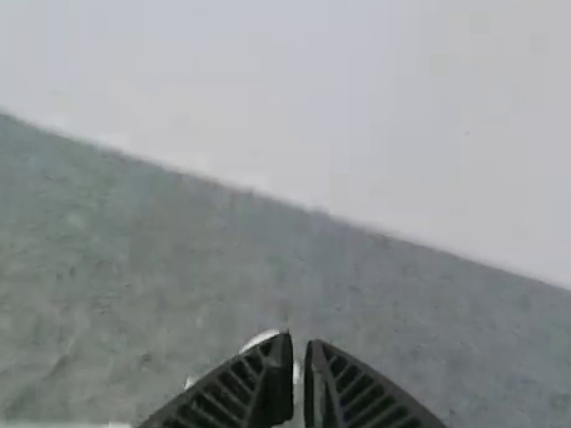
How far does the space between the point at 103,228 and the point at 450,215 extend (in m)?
0.280

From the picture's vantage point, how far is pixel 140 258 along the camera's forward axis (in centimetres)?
39.5

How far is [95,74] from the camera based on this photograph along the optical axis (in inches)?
19.39

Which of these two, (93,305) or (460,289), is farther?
(460,289)

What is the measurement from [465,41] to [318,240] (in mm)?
188

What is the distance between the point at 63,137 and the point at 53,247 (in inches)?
6.18

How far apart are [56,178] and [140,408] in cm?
23.0

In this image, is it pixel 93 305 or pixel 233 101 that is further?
pixel 233 101

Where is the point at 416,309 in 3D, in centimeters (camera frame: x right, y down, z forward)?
(9.5, 7.0, 40.2)

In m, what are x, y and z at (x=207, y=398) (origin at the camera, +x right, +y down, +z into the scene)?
(-0.015, 0.036, 0.110)

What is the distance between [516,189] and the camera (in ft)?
1.507

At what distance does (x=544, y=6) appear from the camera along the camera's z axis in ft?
1.297

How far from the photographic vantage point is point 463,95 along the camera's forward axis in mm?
435

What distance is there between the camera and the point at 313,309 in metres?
0.382

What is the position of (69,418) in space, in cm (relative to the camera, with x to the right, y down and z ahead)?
(-10.5, 10.0, 28.5)

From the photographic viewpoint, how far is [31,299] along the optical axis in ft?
1.140

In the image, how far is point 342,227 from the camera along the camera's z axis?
475 millimetres

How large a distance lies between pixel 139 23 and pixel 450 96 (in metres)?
0.252

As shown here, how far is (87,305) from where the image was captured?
0.350 meters

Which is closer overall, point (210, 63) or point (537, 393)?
point (537, 393)

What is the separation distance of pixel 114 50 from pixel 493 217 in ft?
1.132
